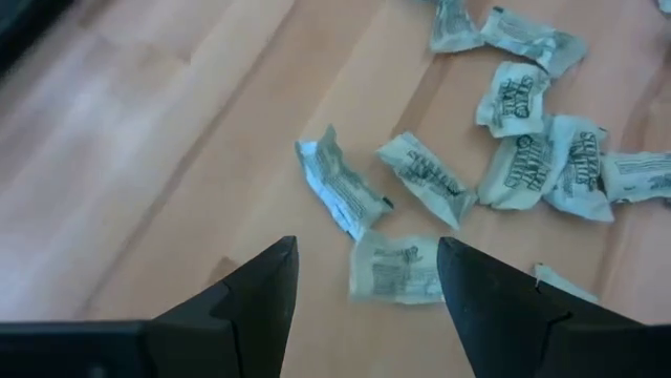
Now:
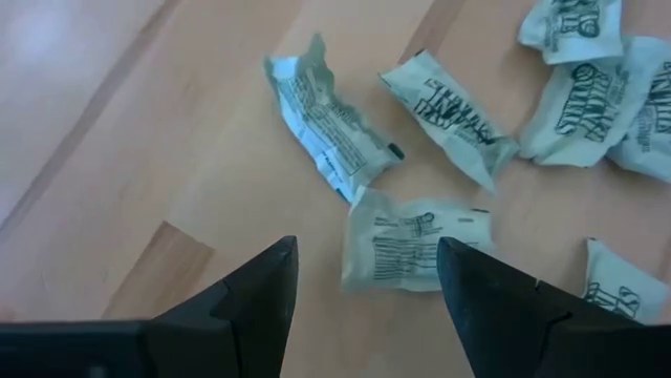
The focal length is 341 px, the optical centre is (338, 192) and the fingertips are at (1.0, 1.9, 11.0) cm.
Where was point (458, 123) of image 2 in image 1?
[432, 181]
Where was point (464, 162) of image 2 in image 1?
[437, 209]
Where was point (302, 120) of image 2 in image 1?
[321, 183]
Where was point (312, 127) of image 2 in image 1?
[328, 188]
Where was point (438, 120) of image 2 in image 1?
[417, 180]
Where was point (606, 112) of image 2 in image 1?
[540, 170]
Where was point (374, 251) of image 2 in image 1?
[374, 274]
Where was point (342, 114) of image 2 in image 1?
[348, 178]
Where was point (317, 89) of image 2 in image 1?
[331, 162]
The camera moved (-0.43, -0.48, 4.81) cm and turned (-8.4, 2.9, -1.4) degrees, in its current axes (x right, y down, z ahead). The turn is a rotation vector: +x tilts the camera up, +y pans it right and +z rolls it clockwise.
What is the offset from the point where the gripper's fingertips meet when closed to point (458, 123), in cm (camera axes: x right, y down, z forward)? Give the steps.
Match in image 1: (432, 181)
Lens distortion: small
Without the rotation = (432, 181) rotated by (8.4, -2.9, 1.4) degrees = (416, 133)
Shift in x = 416 - 458 = -42 px
Pixels from centre = 416 - 338 = 78 px
Depth = (focal length * move right - pixels from centre * move ahead) / shift = (341 * (-0.43) - 78 * 4.81) / (-42) = (-146.63 - 375.18) / (-42) = -521.81 / (-42) = 12.4 cm
Right of the camera = (x - centre x) * depth / focal length = (458 - 338) * 12.4 / 341 = 4.4 cm
Down from the camera = (y - centre y) * depth / focal length = (123 - 192) * 12.4 / 341 = -2.5 cm
Offset = (right, down, depth) - fingertips = (4.4, -2.5, 12.4) - (1.0, 1.9, 11.0) = (3.4, -4.4, 1.4) cm
If I closed now, would that point be between the fingertips? no
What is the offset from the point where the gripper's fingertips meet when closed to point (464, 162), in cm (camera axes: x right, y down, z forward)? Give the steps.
Match in image 1: (437, 209)
Lens distortion: small
Without the rotation = (437, 209) rotated by (8.4, -2.9, 1.4) degrees = (419, 161)
Shift in x = 419 - 464 = -45 px
Pixels from centre = 419 - 338 = 81 px
Depth = (focal length * move right - pixels from centre * move ahead) / shift = (341 * (-0.43) - 81 * 4.81) / (-45) = (-146.63 - 389.61) / (-45) = -536.24 / (-45) = 11.9 cm
Right of the camera = (x - centre x) * depth / focal length = (464 - 338) * 11.9 / 341 = 4.4 cm
Down from the camera = (y - centre y) * depth / focal length = (162 - 192) * 11.9 / 341 = -1.0 cm
Offset = (right, down, depth) - fingertips = (4.4, -1.0, 11.9) - (1.0, 1.9, 11.0) = (3.4, -2.9, 0.9) cm
If I closed now, would that point be between the fingertips? no
